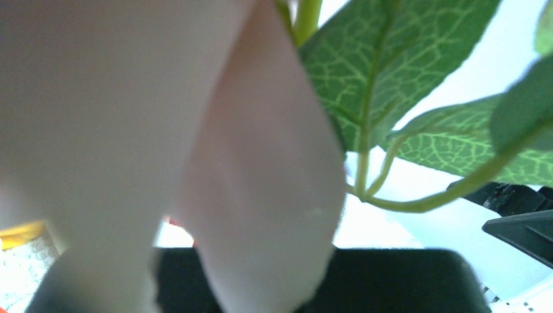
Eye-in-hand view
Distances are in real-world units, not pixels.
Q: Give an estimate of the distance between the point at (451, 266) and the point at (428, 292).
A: Roughly 5 millimeters.
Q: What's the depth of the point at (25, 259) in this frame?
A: Roughly 508 millimeters.
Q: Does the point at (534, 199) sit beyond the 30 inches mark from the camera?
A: No.
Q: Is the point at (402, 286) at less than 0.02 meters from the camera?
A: No.
